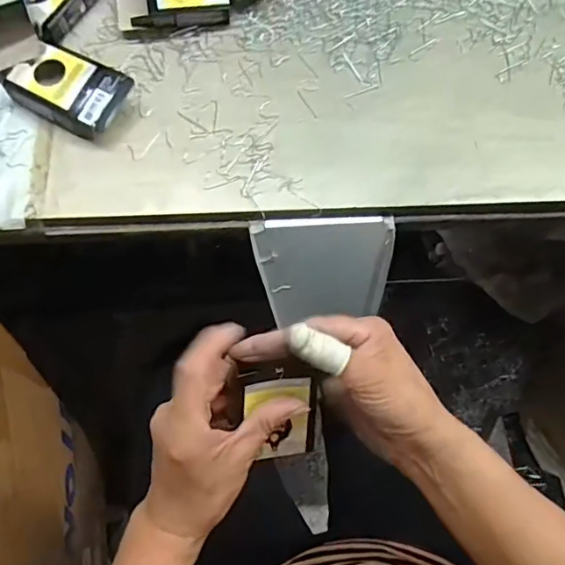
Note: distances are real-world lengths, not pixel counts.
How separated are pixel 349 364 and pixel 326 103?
0.25 meters

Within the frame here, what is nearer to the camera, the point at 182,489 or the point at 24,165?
the point at 182,489

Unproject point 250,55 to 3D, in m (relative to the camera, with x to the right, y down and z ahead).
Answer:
(-0.028, -0.200, 0.479)

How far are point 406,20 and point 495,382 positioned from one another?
73.9cm

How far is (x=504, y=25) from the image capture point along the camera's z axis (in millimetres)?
486

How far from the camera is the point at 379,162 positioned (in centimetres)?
44.1

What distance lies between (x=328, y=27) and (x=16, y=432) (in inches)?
18.60

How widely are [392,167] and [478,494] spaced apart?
0.26 metres

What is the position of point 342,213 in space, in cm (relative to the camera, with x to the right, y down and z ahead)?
(4.9, -5.6, 43.7)

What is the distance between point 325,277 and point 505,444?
33.36 inches

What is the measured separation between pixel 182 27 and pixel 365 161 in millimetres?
207

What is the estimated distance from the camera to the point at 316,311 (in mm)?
467

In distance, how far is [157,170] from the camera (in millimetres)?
443

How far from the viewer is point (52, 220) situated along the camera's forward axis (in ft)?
1.43

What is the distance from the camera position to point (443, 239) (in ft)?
3.11

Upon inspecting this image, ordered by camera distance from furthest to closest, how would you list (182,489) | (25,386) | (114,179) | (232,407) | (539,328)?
(539,328) > (25,386) > (114,179) > (232,407) > (182,489)

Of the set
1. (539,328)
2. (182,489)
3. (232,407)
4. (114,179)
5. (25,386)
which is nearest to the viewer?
(182,489)

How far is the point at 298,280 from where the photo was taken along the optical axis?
45.9 centimetres

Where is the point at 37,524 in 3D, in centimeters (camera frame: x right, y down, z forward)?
(-24.3, 24.0, 52.4)

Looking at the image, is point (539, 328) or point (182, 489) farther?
point (539, 328)

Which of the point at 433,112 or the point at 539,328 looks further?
the point at 539,328

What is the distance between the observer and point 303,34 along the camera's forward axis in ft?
1.59

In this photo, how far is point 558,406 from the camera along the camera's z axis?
3.217 ft
